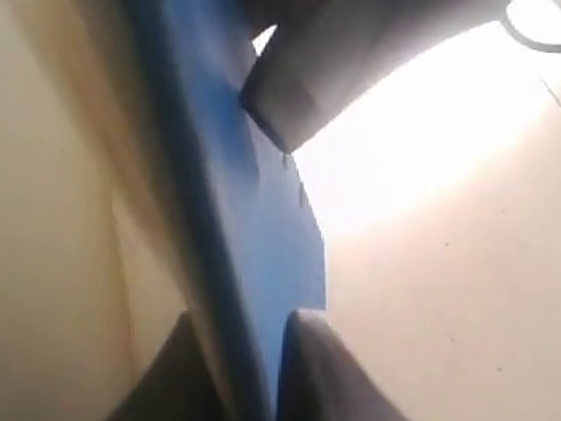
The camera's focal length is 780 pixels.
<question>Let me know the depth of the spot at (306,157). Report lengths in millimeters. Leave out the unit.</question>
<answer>343</answer>
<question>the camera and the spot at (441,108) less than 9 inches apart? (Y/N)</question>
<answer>N</answer>
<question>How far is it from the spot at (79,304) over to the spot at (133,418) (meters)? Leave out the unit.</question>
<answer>0.128</answer>
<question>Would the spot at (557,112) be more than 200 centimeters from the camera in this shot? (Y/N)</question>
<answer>N</answer>
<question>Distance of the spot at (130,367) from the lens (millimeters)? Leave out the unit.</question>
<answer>210</answer>
